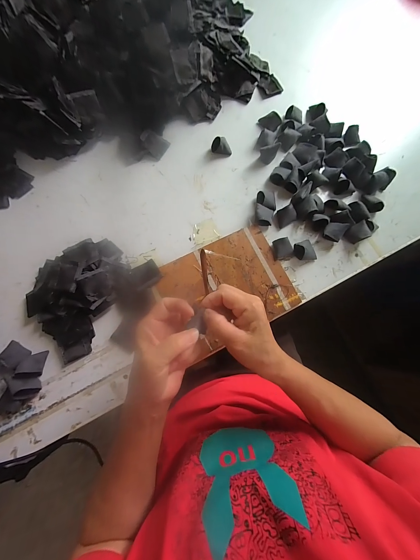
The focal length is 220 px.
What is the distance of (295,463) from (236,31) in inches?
33.50

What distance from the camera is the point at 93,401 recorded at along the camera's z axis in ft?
1.220

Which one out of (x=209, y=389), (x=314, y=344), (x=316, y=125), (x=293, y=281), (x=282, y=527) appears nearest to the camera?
(x=282, y=527)

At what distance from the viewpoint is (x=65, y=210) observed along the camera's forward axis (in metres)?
0.442

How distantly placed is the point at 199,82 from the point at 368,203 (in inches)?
16.97

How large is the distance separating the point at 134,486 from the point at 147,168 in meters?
0.522

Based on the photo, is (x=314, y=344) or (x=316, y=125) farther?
(x=314, y=344)

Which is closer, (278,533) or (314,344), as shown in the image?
(278,533)

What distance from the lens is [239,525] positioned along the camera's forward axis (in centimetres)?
18.5

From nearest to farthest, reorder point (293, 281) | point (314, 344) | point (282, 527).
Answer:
point (282, 527)
point (293, 281)
point (314, 344)

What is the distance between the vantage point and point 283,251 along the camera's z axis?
419 mm

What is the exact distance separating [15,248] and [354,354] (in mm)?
1263

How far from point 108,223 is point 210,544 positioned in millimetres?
466

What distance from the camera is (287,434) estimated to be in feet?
0.890

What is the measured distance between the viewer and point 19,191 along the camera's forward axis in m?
0.445

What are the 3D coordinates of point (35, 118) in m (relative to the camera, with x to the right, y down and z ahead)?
(-0.342, -0.317, 0.430)

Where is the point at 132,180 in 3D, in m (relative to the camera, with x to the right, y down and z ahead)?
(-0.164, -0.211, 0.463)

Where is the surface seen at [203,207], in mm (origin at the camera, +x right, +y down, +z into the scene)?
(-14, -150, 452)

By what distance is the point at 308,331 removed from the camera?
1.234 meters

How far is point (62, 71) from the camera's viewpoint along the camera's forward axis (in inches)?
15.75

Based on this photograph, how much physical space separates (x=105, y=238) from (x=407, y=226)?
1.991 feet

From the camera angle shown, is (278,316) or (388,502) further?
(278,316)

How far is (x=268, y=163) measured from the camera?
1.574ft
